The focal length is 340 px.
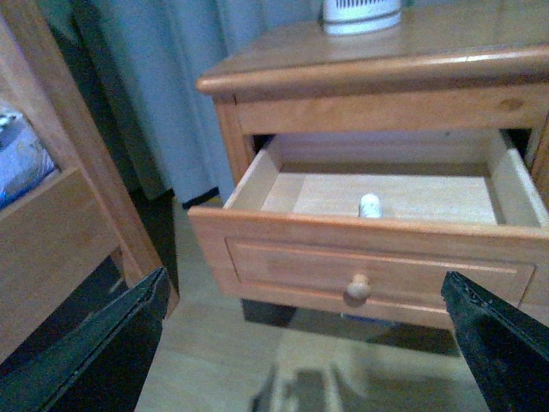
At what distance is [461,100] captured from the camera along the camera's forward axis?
1.228 ft

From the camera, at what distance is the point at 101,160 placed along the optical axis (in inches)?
22.69

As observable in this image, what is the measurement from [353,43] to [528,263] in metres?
0.335

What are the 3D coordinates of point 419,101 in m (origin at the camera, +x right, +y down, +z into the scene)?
(0.165, -0.124, 0.386)

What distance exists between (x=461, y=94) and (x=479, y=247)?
183 millimetres

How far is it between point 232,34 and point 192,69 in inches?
5.20

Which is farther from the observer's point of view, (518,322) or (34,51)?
(34,51)

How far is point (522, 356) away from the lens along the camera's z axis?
7.3 centimetres

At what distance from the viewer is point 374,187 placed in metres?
0.500

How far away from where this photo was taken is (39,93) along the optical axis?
473 millimetres

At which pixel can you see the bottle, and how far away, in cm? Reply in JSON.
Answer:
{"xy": [369, 206], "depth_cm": 42.3}

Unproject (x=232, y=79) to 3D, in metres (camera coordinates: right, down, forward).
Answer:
(-0.054, -0.167, 0.434)

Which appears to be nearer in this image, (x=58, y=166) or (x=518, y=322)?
(x=518, y=322)

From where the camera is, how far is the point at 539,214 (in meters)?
0.300

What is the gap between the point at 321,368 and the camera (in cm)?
61.7

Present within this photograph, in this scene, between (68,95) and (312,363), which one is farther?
(312,363)

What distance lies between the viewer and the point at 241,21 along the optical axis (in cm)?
70.9

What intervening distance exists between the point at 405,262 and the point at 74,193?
50.9 cm
